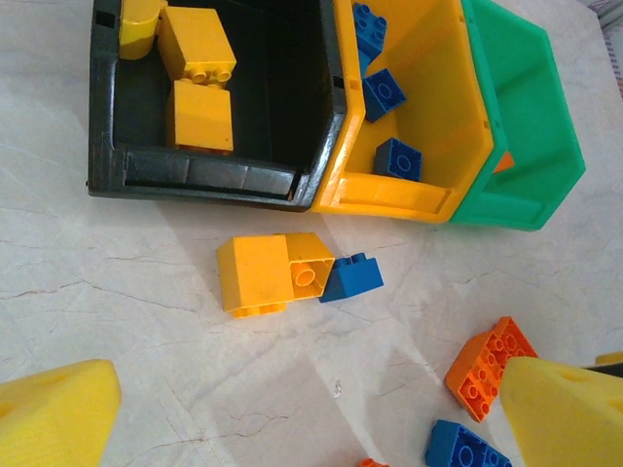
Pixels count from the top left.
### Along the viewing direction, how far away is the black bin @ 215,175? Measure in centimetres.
20.2 cm.

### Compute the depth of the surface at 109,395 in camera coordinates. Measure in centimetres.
9.0 cm.

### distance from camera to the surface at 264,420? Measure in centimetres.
21.9 cm.

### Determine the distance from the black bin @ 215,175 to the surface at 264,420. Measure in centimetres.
14.2 cm.

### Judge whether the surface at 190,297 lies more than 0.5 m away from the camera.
No.

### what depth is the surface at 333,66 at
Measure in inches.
8.1 in.

